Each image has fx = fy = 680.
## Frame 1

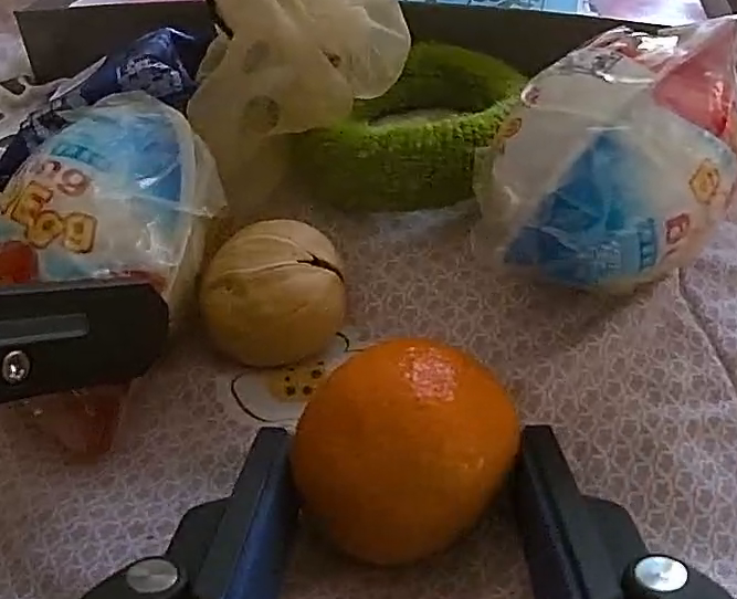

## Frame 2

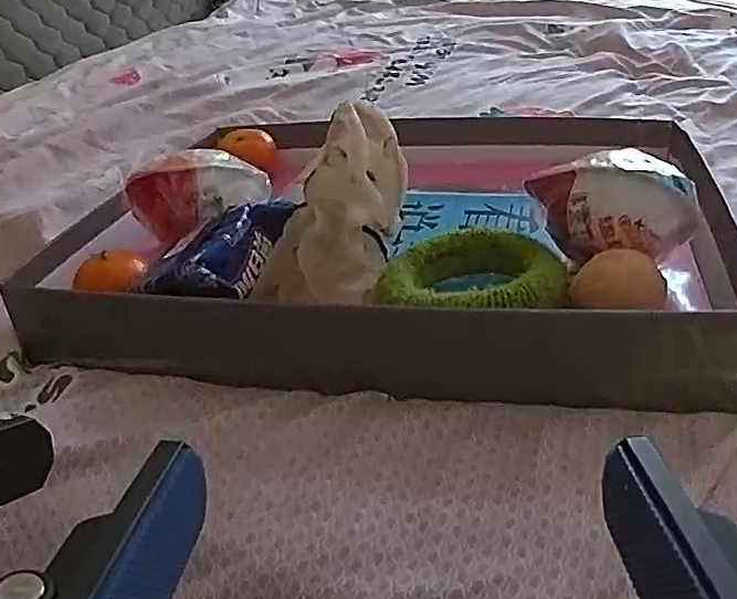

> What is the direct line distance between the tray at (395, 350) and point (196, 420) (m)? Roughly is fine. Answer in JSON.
{"value_m": 0.07}
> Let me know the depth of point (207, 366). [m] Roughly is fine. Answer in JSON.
{"value_m": 0.25}
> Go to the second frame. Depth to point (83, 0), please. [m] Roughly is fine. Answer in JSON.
{"value_m": 1.01}
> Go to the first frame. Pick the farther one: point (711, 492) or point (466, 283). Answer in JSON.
{"value": "point (466, 283)"}
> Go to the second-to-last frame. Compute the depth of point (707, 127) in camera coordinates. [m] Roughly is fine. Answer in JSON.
{"value_m": 0.12}
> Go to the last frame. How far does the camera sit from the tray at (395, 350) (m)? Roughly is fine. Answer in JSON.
{"value_m": 0.22}
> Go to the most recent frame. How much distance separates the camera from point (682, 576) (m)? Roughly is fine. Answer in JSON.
{"value_m": 0.08}
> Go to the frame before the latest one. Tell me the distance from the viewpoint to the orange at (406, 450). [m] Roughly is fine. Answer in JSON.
{"value_m": 0.10}
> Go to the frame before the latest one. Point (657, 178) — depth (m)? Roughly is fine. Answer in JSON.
{"value_m": 0.12}
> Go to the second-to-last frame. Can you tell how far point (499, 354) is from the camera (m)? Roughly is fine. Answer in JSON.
{"value_m": 0.14}
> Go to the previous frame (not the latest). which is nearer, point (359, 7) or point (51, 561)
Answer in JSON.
{"value": "point (51, 561)"}
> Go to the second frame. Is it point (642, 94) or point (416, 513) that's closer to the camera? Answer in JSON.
{"value": "point (416, 513)"}
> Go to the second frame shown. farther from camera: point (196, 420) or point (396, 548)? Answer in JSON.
{"value": "point (196, 420)"}
